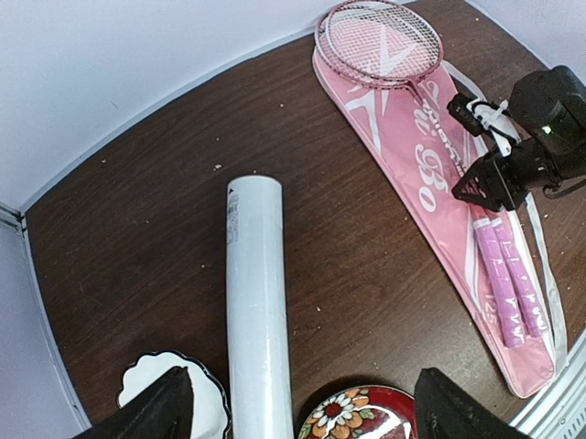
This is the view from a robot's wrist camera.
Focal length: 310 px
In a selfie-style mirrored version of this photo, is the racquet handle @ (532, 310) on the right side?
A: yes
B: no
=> B
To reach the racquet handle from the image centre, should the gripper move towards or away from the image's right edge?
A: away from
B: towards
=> B
